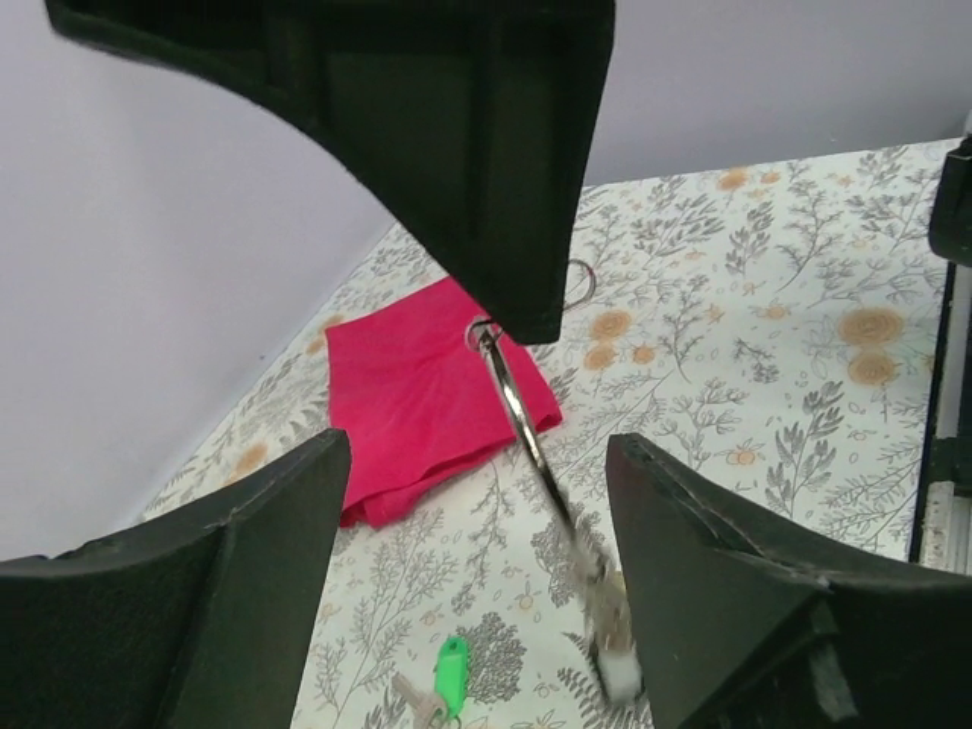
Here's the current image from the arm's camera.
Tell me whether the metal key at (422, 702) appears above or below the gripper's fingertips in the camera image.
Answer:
In the camera image, the metal key at (422, 702) is below the gripper's fingertips.
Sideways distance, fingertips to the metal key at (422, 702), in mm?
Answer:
Around 38 mm left.
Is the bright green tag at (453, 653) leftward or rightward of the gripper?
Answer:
I'd say left.
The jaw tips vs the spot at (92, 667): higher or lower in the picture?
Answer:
The jaw tips are higher in the picture.
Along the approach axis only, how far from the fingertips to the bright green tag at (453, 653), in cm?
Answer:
2.2 cm forward.
